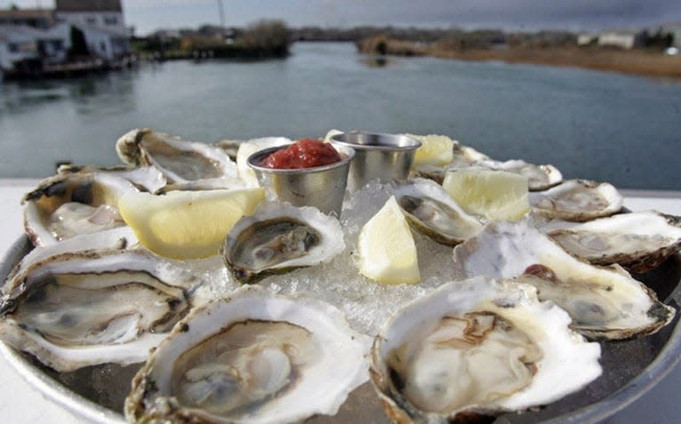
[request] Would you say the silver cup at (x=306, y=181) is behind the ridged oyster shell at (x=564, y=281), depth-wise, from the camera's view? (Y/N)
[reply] Y
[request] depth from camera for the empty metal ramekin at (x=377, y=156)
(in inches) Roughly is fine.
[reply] That's 15 inches.
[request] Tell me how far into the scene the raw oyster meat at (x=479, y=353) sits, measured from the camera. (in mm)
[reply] Its depth is about 229 millimeters.
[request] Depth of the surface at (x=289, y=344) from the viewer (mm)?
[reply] 235 millimeters.
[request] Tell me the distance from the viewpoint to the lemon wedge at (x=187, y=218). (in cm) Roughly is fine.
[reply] Depth: 28 centimeters.
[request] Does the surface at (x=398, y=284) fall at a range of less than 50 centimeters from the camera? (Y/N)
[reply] Y
